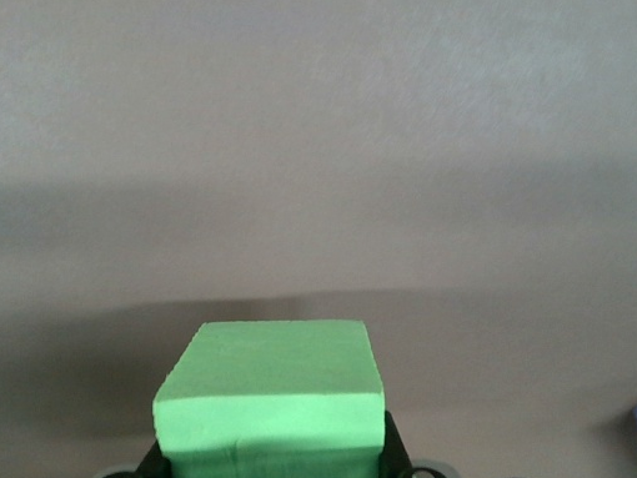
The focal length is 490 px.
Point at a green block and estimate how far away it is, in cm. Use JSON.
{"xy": [269, 407], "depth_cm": 12.0}
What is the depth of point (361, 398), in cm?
12.0
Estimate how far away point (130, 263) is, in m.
0.227
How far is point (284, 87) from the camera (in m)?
0.215
